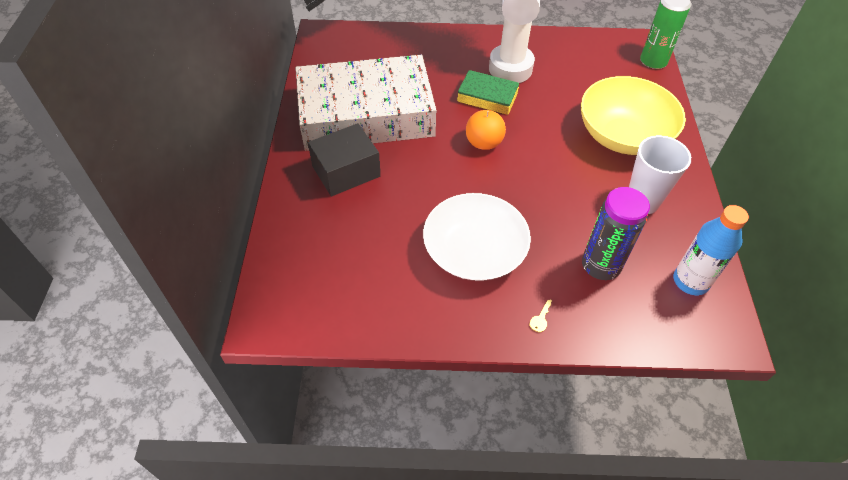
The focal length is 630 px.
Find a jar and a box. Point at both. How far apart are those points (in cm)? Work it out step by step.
Jar: at (615, 233), depth ≈ 82.8 cm
Box: at (344, 159), depth ≈ 97.9 cm
Difference in the image plane ≈ 39.5 cm
Depth difference = 97.9 - 82.8 = 15.1 cm
Total distance = √(difference in the image plane² + depth difference²) = √(39.5² + 15.1²) = 42.3 cm
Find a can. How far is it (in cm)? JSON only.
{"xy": [664, 32], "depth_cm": 113.6}
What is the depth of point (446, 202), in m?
0.961
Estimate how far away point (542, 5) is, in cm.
239.0
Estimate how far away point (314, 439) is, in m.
1.413
